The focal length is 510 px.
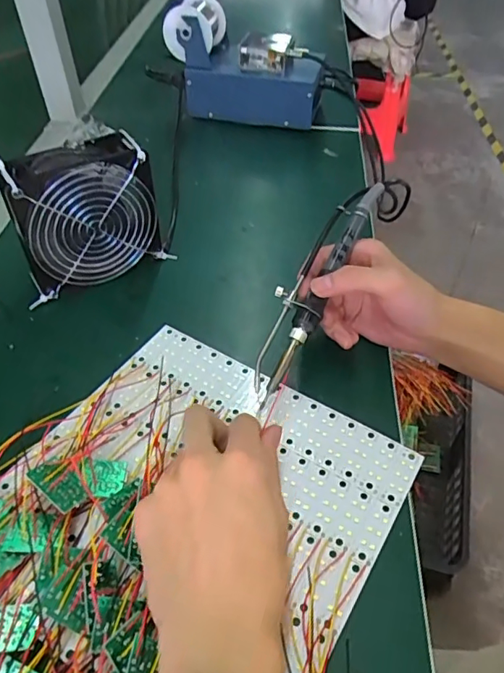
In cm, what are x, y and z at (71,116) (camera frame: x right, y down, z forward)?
(-25.7, -31.3, 73.6)

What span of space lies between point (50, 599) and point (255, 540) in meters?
0.12

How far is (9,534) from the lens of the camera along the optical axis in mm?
314

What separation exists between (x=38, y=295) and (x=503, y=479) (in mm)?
1057

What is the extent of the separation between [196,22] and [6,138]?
0.32 m

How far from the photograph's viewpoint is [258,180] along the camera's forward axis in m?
0.64

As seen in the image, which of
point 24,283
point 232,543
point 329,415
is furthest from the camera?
point 24,283

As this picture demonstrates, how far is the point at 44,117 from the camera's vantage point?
738 mm

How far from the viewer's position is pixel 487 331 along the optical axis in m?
0.40

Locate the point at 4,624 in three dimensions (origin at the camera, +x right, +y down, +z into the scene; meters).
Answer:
(-0.135, 0.157, 0.282)

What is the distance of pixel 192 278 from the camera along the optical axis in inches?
19.98

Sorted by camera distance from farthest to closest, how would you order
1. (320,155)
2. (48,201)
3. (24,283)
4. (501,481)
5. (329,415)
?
(501,481) → (320,155) → (24,283) → (48,201) → (329,415)

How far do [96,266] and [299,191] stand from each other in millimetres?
272

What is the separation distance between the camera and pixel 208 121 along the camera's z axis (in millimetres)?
727

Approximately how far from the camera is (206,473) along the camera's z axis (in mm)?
270

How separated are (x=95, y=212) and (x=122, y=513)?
258mm

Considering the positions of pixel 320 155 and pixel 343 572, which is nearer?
pixel 343 572

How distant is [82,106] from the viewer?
737 millimetres

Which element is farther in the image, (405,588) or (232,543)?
(405,588)

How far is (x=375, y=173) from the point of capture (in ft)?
2.22

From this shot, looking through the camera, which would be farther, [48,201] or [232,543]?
[48,201]

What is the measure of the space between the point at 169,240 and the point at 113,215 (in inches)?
3.55

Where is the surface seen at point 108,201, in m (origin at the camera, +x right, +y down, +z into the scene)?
(-0.124, -0.117, 0.447)
